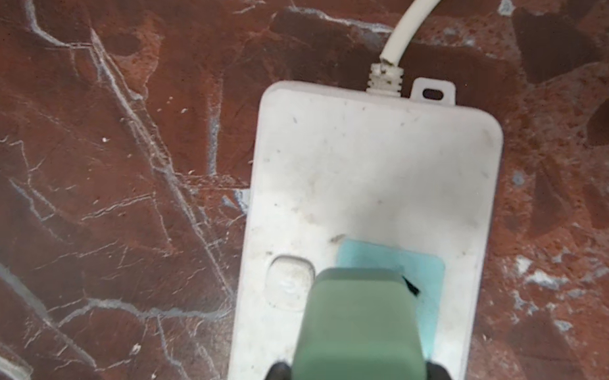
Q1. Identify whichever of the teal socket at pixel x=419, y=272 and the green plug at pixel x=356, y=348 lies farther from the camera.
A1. That would be the teal socket.

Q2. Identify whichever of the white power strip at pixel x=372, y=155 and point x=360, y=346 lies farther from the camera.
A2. That would be the white power strip at pixel x=372, y=155.

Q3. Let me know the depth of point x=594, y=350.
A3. 16.2 centimetres from the camera.

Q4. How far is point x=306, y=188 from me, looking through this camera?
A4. Estimated at 14.6 centimetres.

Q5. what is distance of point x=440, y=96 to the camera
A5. It's 15.9 centimetres away.

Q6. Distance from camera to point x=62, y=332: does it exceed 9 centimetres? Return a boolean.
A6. true

